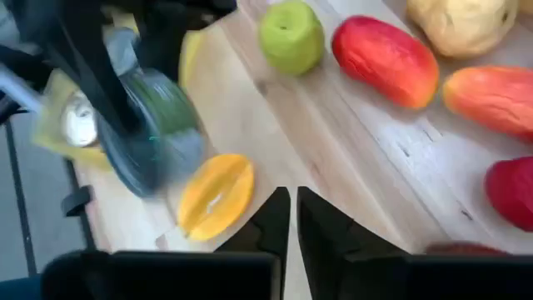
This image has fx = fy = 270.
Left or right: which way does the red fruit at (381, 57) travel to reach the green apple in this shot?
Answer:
left
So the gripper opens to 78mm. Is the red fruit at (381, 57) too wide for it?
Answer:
nope
